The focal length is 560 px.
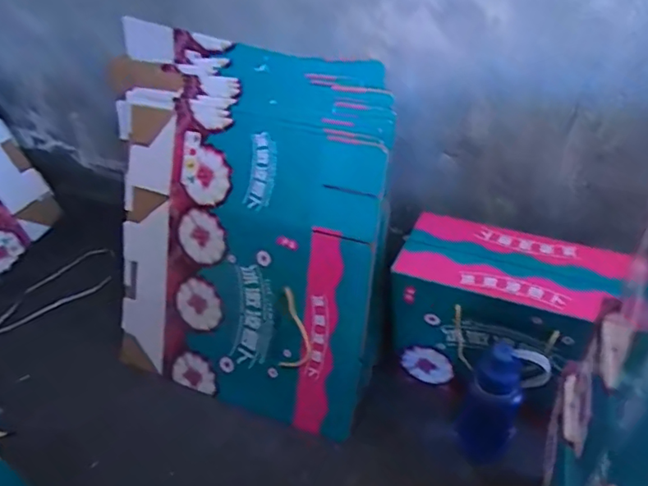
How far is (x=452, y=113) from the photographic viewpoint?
82.5 centimetres

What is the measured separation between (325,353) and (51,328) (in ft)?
2.163

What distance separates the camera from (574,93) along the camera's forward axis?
73.7 centimetres

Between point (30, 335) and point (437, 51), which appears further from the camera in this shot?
point (30, 335)

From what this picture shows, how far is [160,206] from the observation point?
974 mm

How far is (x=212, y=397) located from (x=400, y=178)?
1.658ft

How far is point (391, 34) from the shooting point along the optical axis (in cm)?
78.3

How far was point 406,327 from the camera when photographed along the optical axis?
879mm

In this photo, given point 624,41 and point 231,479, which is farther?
point 231,479

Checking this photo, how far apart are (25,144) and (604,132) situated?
1.210 metres

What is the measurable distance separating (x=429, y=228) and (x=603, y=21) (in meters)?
0.366

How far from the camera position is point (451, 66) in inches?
30.81

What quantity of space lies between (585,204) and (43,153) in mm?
1154

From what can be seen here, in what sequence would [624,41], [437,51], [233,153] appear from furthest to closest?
[233,153] → [437,51] → [624,41]

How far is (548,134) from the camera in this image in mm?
792

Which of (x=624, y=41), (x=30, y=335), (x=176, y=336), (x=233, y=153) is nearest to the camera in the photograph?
(x=624, y=41)

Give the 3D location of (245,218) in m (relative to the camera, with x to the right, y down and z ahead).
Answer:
(-0.121, -0.038, 0.892)

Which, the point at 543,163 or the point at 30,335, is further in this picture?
the point at 30,335

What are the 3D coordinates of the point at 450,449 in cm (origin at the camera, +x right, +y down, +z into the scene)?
(20.0, 32.7, 87.8)

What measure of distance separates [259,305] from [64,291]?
596 mm

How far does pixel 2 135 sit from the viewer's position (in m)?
1.292

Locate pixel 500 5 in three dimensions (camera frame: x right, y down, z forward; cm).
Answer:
(22.5, -30.2, 70.1)

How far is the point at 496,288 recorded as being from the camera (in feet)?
2.514
